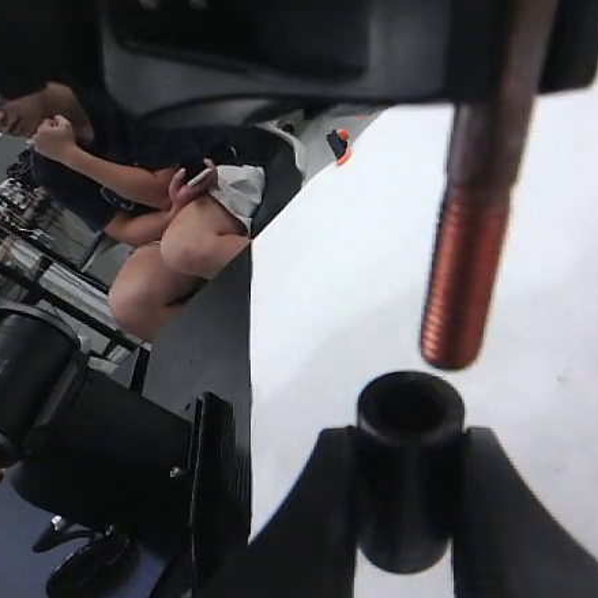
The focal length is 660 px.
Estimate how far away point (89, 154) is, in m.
1.611
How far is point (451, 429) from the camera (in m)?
0.105
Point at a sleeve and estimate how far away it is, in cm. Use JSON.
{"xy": [409, 471], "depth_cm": 10.5}
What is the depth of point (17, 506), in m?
0.722
